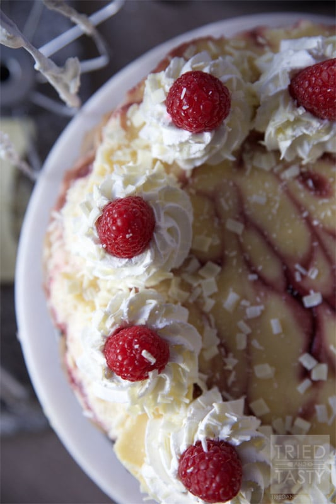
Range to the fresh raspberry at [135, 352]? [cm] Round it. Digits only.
29
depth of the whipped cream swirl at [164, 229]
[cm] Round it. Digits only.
31
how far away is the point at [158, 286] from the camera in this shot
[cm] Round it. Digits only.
32
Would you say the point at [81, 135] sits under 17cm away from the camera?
No.
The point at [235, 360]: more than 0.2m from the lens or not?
Yes.
